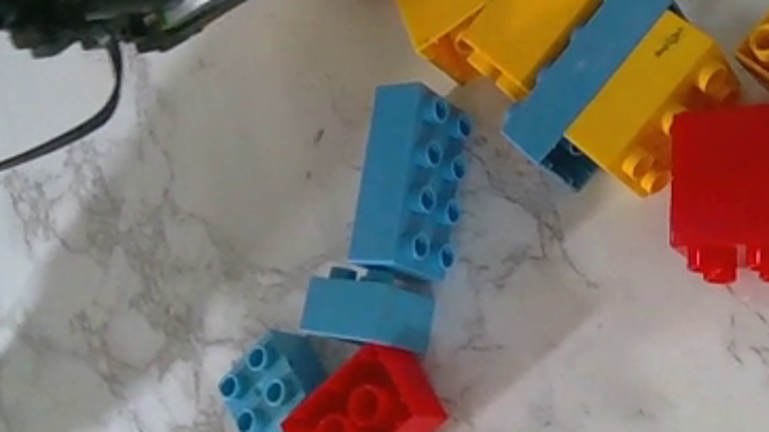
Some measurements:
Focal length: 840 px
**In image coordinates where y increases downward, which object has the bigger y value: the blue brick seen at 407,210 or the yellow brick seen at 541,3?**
the blue brick

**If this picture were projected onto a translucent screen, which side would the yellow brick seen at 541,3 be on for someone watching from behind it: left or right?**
left

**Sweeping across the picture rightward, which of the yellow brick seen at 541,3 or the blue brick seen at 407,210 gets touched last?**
the yellow brick

